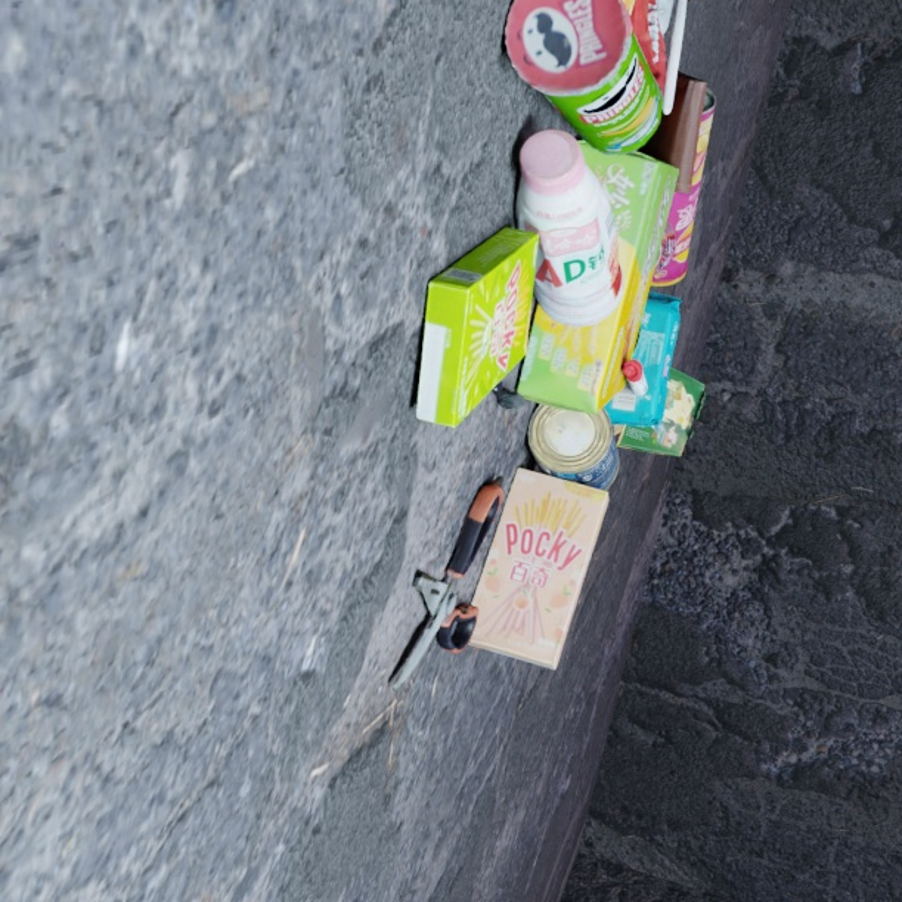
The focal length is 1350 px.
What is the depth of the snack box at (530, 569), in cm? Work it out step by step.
Opposite edges: (563, 480), (507, 657)
Real span ≈ 15.8 cm
Apparent span = √((563 - 507)² + (657 - 480)²) = 186 px
Distance from the camera = focal length · real span / apparent span = 1350 · 15.8 / 186 = 114.7 cm
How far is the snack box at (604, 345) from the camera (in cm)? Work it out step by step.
Opposite edges: (632, 153), (563, 407)
Real span ≈ 21.8 cm
Apparent span = √((632 - 563)² + (407 - 153)²) = 263 px
Distance from the camera = focal length · real span / apparent span = 1350 · 21.8 / 263 = 111.9 cm
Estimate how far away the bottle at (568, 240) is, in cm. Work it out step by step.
Opposite edges: (546, 129), (588, 325)
Real span ≈ 13.9 cm
Apparent span = √((588 - 546)² + (325 - 129)²) = 200 px
Distance from the camera = focal length · real span / apparent span = 1350 · 13.9 / 200 = 93.8 cm
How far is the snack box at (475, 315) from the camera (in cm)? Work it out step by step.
Opposite edges: (486, 239), (466, 417)
Real span ≈ 11.0 cm
Apparent span = √((486 - 466)² + (417 - 239)²) = 179 px
Distance from the camera = focal length · real span / apparent span = 1350 · 11.0 / 179 = 83.0 cm
